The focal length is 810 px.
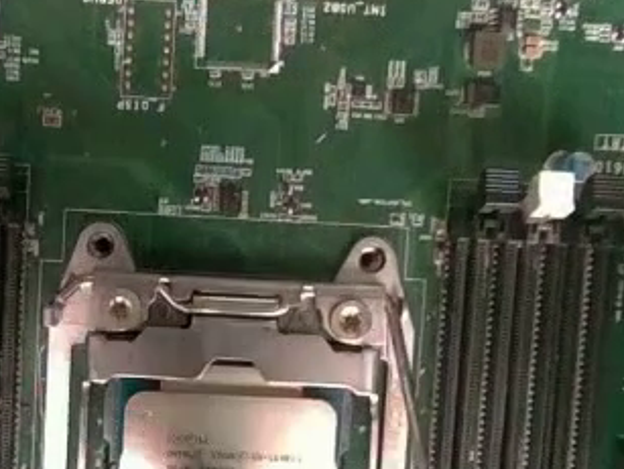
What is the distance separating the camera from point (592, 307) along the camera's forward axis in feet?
0.585

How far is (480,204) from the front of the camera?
16.2cm

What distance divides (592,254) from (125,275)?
9.6cm

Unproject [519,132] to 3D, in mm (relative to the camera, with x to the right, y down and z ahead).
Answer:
(43, -21, 180)

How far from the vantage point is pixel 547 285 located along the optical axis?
0.581 feet

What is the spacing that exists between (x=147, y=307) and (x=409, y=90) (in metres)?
0.071

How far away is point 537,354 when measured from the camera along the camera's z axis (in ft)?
0.584

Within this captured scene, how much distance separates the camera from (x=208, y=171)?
16.8 cm

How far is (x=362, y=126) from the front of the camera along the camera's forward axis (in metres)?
0.174

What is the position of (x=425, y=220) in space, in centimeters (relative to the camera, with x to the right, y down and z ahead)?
(2.3, -0.3, 17.7)

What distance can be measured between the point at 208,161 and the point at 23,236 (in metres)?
0.042

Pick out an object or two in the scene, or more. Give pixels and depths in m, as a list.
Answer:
- motherboard (421, 181): 0.176 m

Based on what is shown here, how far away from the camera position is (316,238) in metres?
0.172

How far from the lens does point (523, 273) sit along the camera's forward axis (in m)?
0.176

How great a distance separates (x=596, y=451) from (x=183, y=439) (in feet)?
0.282
